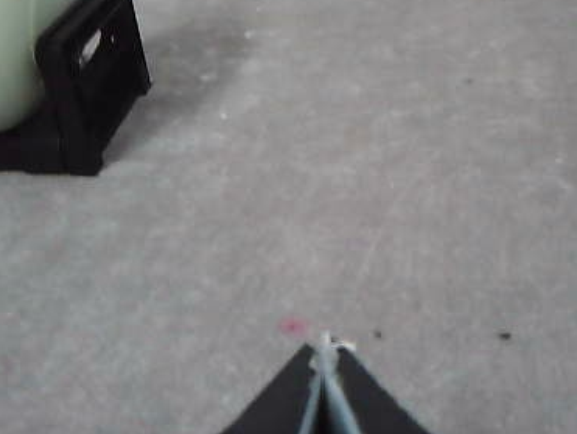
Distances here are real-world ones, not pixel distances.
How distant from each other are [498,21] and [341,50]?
0.442 ft

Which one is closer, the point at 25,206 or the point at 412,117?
the point at 25,206

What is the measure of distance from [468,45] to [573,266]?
257 mm

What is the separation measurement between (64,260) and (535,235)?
22.8 centimetres

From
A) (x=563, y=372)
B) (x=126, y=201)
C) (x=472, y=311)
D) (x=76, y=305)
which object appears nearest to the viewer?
(x=563, y=372)

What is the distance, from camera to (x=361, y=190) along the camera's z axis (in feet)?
1.24

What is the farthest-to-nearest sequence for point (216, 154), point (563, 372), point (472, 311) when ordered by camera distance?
point (216, 154) > point (472, 311) > point (563, 372)

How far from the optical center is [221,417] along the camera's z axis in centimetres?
26.2

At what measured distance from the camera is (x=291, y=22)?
58.3 centimetres

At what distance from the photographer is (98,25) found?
1.374 ft

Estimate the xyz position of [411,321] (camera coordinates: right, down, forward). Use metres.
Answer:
(0.052, 0.044, 0.293)

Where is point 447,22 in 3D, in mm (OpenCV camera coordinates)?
(128, -157, 561)

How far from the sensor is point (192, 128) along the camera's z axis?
44.7 centimetres

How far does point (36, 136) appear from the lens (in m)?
0.40

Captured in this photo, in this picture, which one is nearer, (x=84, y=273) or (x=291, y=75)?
(x=84, y=273)

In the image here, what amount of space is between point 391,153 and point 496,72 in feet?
0.43

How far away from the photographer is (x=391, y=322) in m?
0.29

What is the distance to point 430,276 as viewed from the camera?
0.32m

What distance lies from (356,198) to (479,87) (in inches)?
5.99

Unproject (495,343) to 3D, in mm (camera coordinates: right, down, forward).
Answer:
(84, 51, 280)

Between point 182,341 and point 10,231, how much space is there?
0.13m

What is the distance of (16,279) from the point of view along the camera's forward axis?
0.34 metres
